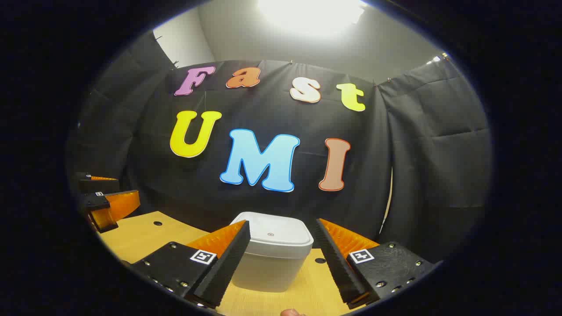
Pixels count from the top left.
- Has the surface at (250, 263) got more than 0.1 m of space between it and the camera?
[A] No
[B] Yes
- [B]
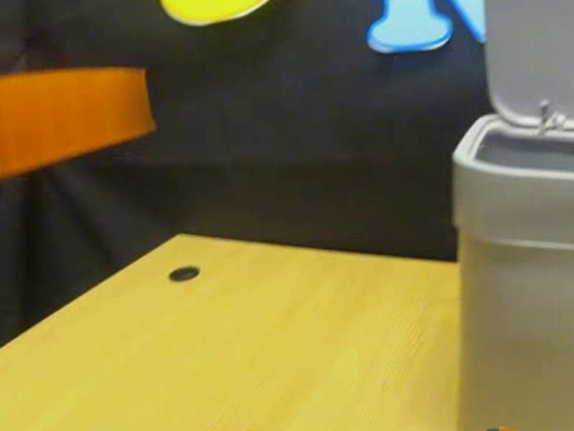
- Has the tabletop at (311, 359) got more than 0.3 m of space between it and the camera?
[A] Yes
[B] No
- [A]
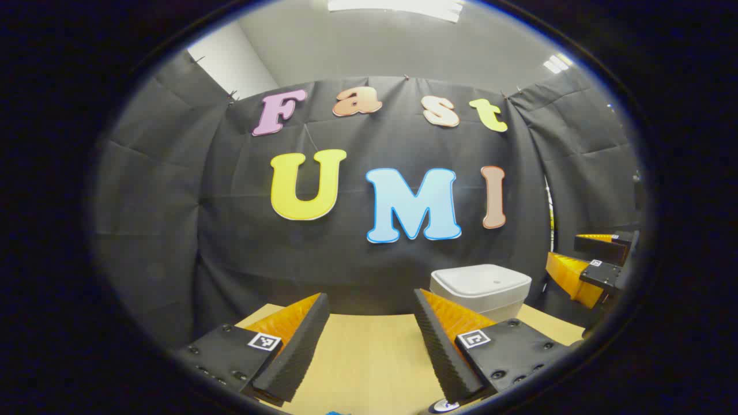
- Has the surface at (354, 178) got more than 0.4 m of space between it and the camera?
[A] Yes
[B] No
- [A]
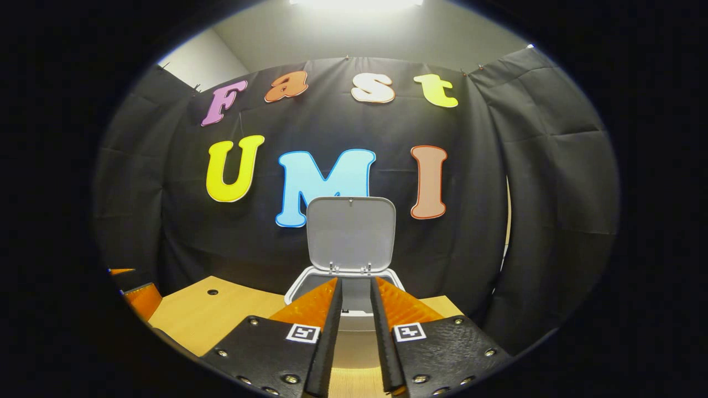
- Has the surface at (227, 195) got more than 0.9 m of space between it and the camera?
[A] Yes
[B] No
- [B]
